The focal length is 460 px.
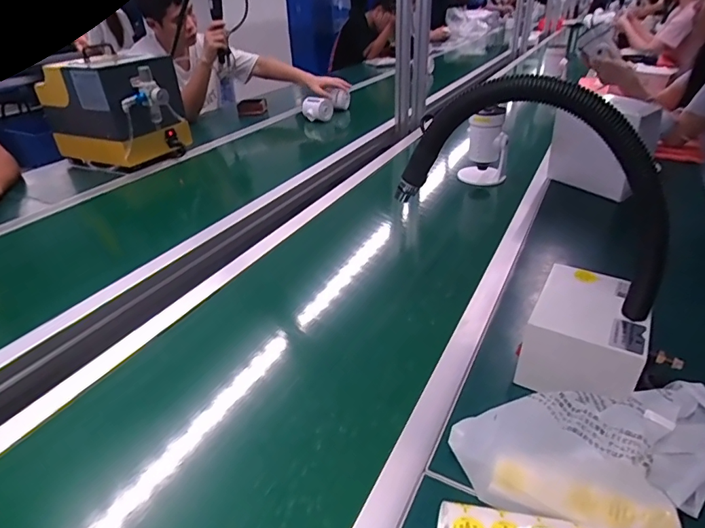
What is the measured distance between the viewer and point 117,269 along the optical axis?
1.511m

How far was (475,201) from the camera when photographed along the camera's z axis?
1190mm

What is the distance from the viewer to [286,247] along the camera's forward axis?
174.5 cm

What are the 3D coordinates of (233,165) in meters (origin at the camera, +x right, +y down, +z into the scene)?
(-0.518, -0.432, 2.023)

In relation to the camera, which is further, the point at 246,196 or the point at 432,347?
the point at 246,196

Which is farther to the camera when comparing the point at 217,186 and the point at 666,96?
the point at 217,186

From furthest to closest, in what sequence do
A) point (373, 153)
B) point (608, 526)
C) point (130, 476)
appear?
1. point (373, 153)
2. point (130, 476)
3. point (608, 526)

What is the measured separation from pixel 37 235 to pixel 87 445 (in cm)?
62.9

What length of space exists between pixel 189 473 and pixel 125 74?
1.155 m

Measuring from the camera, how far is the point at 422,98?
1.605 meters

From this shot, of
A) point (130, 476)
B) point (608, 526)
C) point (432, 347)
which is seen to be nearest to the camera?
point (608, 526)

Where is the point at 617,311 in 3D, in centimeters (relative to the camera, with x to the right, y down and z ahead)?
(32.7, 5.9, 57.0)

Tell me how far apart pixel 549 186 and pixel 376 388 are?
2.756ft

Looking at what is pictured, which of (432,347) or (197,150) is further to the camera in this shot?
(197,150)

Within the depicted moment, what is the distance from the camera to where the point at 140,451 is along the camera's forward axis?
136.2 centimetres

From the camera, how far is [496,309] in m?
0.738

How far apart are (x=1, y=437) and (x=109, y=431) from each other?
26.3cm

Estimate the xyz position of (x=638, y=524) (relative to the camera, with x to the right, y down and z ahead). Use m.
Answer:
(0.258, 0.235, 0.418)

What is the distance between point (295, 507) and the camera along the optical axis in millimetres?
475

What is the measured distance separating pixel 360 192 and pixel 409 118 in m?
0.319

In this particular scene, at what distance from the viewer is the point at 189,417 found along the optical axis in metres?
1.482

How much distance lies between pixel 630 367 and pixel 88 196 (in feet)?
4.772

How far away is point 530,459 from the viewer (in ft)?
1.563
